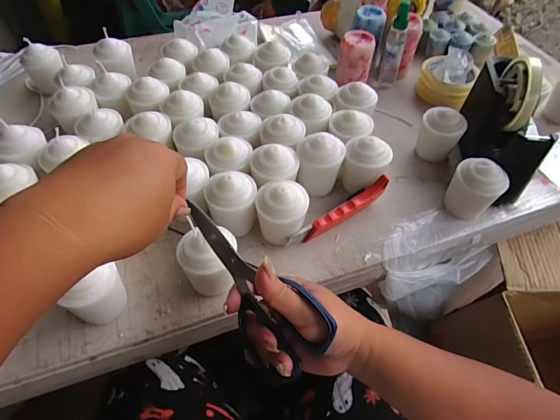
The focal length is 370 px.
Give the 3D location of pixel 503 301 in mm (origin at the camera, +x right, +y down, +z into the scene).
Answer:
(310, 127, 517)

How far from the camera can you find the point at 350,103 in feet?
1.693

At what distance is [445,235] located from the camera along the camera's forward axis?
0.454 m

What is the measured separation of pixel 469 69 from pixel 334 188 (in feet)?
1.032

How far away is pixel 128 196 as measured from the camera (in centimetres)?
20.1

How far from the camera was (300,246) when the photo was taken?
1.441 feet

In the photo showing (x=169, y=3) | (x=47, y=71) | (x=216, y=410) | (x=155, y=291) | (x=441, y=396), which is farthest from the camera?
(x=169, y=3)

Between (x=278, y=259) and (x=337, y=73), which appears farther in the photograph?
(x=337, y=73)

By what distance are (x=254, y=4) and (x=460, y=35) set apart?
0.996 metres

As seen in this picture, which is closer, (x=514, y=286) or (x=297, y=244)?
(x=297, y=244)

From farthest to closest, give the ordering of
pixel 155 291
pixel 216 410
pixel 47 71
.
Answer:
pixel 47 71, pixel 216 410, pixel 155 291

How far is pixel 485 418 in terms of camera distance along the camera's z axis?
285 millimetres

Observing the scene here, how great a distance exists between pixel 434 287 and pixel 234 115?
14.81 inches

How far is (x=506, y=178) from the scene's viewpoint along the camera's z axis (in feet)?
1.396

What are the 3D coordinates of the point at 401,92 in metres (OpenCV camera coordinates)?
(0.211, -0.205, 0.648)

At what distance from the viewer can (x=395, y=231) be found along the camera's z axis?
1.490ft

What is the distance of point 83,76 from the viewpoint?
544 mm

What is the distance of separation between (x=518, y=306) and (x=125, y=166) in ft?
2.575

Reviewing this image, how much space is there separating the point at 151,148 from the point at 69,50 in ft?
1.913

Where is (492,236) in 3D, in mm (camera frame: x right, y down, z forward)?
(273, 34, 480)

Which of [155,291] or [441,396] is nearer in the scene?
[441,396]

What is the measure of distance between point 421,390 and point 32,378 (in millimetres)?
349

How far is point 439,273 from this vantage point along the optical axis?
0.484m
